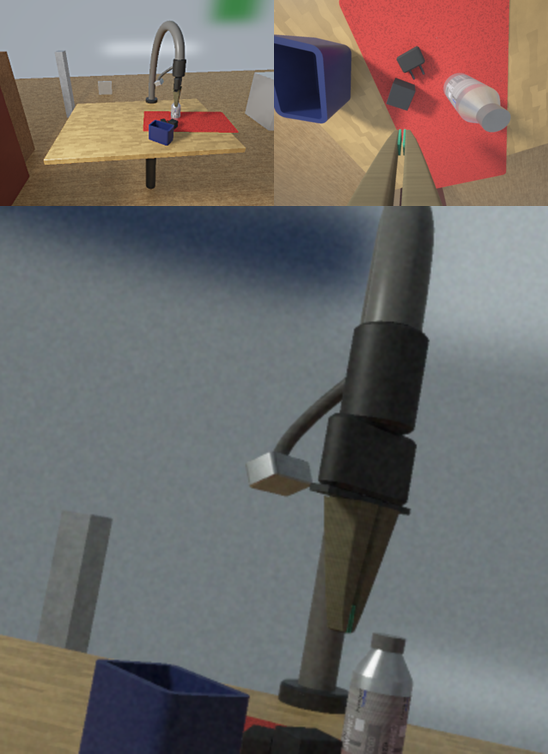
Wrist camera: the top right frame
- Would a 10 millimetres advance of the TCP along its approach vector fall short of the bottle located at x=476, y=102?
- yes
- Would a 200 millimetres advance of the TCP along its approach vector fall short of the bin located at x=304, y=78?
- no
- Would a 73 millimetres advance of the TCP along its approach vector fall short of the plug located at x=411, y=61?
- yes
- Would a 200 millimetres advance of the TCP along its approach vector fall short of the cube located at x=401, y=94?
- no
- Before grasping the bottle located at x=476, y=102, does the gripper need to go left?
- no
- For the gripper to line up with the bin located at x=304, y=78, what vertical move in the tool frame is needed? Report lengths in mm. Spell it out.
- thirty-nine millimetres up
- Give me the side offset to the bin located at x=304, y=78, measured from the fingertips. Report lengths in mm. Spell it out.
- one hundred sixty-six millimetres to the left
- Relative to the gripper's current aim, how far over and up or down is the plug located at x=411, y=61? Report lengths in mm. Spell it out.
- ten millimetres to the right and sixty-five millimetres up
